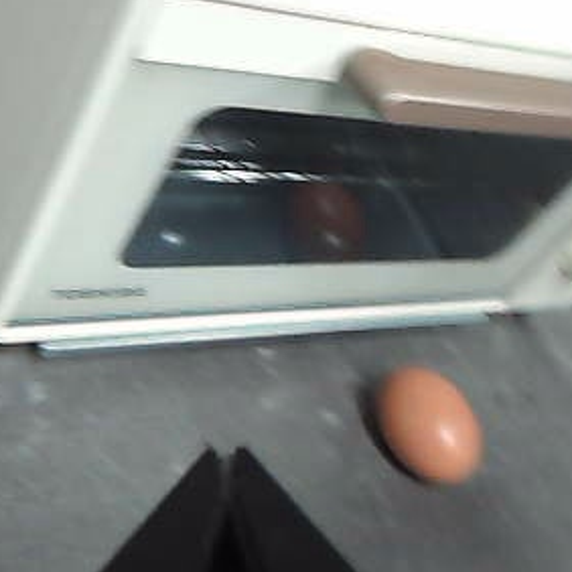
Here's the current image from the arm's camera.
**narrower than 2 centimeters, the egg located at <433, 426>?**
no

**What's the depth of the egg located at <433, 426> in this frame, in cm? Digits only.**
44.5

